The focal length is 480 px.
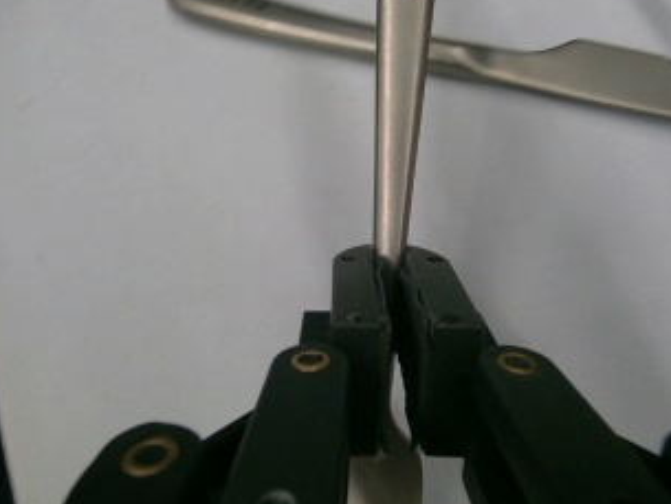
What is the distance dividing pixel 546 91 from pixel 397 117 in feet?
0.273

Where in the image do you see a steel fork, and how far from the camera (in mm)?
[401,139], 84 mm

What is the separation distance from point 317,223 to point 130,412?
0.076 m

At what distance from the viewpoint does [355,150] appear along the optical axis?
0.149 m

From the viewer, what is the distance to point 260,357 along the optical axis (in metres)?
0.136

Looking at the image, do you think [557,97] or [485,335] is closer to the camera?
[485,335]

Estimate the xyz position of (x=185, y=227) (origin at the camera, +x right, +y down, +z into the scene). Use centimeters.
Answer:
(-4.6, -0.8, 14.8)

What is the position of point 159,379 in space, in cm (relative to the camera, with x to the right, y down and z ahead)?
(-5.0, 3.7, 13.7)

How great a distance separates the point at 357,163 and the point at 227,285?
5.4 cm

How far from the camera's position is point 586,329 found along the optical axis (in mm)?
130

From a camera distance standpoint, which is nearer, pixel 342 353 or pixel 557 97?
pixel 342 353

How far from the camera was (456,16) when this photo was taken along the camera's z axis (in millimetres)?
157

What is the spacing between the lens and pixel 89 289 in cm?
14.6

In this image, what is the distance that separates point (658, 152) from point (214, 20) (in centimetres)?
14.7

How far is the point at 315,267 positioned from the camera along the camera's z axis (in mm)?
141

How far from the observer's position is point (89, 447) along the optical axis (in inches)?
5.29

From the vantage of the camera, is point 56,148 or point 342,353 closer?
point 342,353

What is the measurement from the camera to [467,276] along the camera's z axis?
0.446ft
